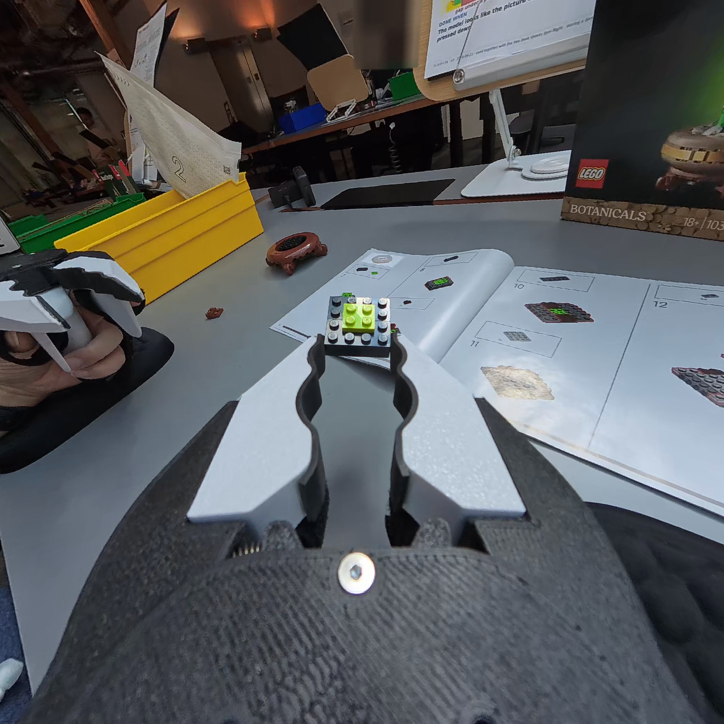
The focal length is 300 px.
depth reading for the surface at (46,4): 4096 mm.
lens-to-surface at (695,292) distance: 216 mm.
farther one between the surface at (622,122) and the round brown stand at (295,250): The round brown stand at (295,250).
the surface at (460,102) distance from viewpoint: 1655 mm.
